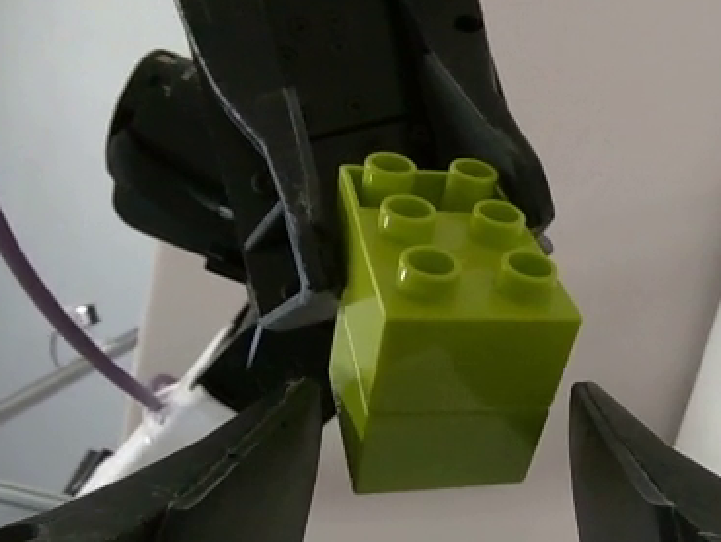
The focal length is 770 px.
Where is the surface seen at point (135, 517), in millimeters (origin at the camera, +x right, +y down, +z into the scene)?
(-24, 26, 85)

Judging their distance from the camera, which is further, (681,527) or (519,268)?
(519,268)

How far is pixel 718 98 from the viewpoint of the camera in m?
0.683

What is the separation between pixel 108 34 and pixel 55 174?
337mm

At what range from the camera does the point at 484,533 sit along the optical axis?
0.786m

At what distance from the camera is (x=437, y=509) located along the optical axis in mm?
791

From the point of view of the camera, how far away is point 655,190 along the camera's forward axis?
2.314ft

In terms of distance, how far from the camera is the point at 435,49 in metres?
0.193

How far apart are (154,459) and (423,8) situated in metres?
0.277

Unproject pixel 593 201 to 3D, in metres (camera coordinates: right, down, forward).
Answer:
(0.224, -0.067, 0.717)

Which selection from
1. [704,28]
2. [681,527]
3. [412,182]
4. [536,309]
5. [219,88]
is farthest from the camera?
[704,28]

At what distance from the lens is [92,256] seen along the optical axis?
1.858 metres

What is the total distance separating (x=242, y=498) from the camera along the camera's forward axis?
0.345ft

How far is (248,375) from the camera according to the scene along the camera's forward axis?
34.2 centimetres

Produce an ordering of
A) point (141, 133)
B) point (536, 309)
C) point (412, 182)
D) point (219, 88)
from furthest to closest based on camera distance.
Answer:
point (141, 133) > point (219, 88) > point (412, 182) > point (536, 309)

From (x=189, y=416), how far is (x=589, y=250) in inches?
18.69

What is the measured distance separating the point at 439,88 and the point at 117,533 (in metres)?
0.139

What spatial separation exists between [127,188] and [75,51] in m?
1.645

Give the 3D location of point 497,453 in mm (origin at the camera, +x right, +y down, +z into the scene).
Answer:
(23, 31, 128)

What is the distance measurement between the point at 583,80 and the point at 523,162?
1.998ft

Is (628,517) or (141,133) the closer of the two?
(628,517)

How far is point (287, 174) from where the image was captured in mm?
155
